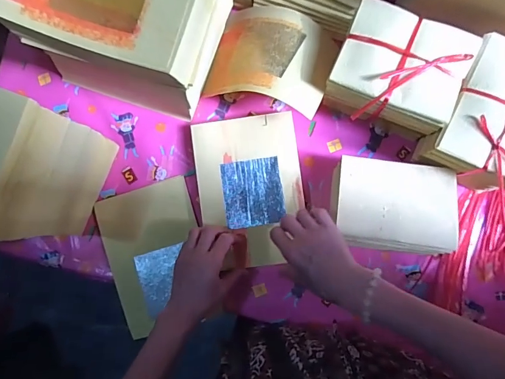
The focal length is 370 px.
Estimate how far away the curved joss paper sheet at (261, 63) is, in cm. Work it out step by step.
Edge pixels: (219, 44), (326, 80)
Real size ≈ 16.8 cm
Size in pixels = √((326 − 219)² + (80 − 44)²) = 113 px
Distance = focal length × real size ÷ size in pixels = 370 × 16.8 ÷ 113 = 55.0 cm
